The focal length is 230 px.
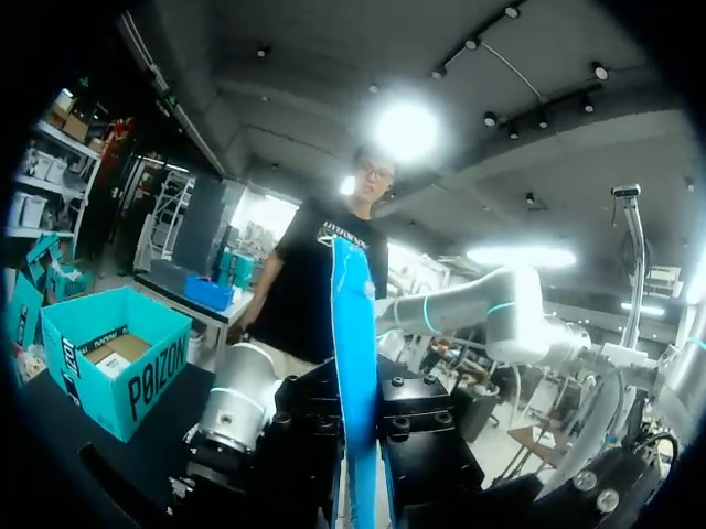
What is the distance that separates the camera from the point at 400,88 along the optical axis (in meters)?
1.738

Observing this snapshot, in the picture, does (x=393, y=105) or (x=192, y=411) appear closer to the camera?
(x=192, y=411)

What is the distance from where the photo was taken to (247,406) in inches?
11.71

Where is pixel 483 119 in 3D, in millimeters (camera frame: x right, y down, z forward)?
(1241, -1382, 1624)

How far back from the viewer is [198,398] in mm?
533

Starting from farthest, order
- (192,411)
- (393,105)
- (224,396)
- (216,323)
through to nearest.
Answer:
(393,105), (216,323), (192,411), (224,396)

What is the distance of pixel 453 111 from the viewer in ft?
5.661

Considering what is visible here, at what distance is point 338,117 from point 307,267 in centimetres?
232.8

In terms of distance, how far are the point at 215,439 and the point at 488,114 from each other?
2.551m

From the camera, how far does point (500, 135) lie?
1.667 meters

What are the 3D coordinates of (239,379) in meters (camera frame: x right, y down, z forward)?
(-0.187, 0.190, 0.326)

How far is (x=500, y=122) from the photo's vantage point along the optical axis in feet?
5.057

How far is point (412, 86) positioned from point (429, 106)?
0.898ft

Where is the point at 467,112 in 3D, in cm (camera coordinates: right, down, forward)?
(108.5, -144.4, 165.8)

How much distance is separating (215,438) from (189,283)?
1.639m

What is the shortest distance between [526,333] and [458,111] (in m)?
2.211

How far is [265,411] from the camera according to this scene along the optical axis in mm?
319

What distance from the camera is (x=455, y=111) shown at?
1720mm

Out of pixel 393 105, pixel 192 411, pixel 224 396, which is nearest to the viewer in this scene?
pixel 224 396

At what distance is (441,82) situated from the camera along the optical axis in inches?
57.48

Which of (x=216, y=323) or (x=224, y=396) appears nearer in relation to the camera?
(x=224, y=396)

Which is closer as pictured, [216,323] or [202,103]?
[216,323]

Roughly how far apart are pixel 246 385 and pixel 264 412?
0.056 metres
